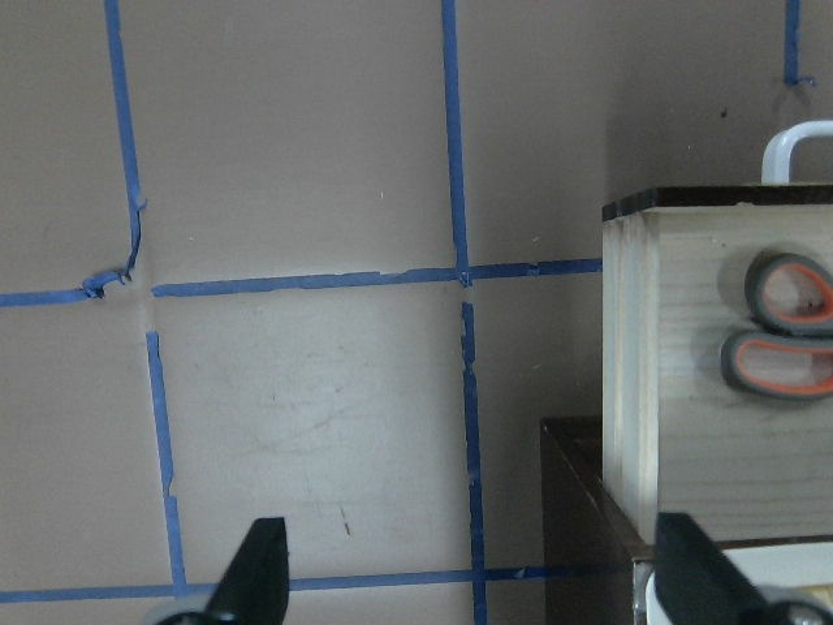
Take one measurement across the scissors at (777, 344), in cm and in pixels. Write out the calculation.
Actual span: about 7.8 cm
Opposite edges: (777, 254), (777, 396)
Apparent span = 396 - 254 = 142 px
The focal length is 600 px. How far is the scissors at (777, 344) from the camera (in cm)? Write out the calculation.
Distance = focal length * actual span / apparent span = 600 * 7.8 / 142 = 33.0 cm
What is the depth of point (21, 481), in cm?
47.7
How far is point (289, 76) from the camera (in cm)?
43.7
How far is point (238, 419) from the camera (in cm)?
46.9
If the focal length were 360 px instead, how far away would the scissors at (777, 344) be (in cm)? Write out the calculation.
Distance = focal length * actual span / apparent span = 360 * 7.8 / 142 = 19.8 cm
